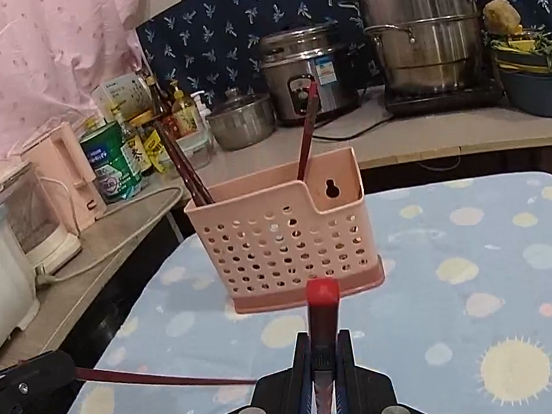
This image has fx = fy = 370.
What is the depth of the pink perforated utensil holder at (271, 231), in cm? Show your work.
Real size ≈ 18.0 cm
Opposite edges: (209, 255), (367, 215)
Size in the image = sqrt((367 - 209)^2 + (255 - 215)^2) = 163 px
Distance = focal length * real size / size in the image = 370 * 18.0 / 163 = 40.9 cm
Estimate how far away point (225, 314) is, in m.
0.449
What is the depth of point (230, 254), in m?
0.397
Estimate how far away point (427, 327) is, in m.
0.342
